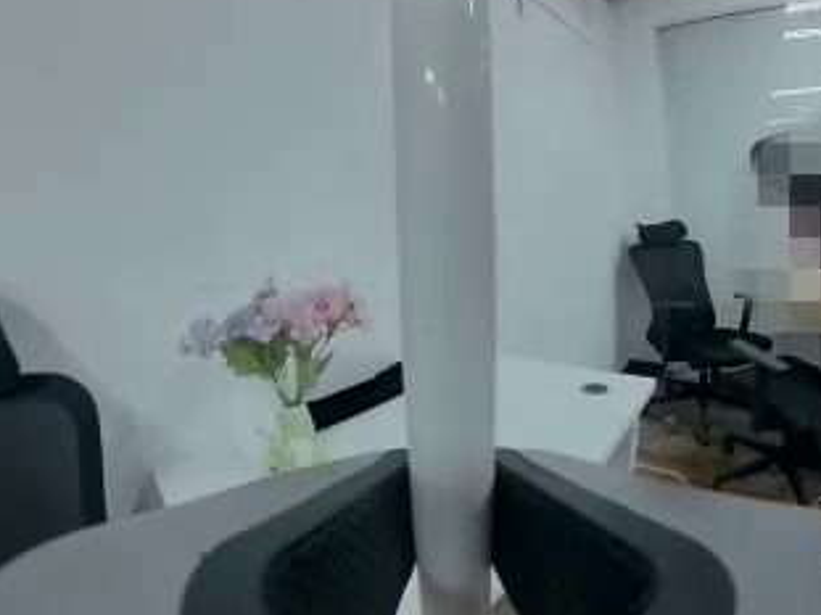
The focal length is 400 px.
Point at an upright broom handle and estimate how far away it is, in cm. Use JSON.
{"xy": [436, 109], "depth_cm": 7.9}
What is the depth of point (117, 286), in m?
0.539
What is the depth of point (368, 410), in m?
0.811
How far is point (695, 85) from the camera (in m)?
2.093
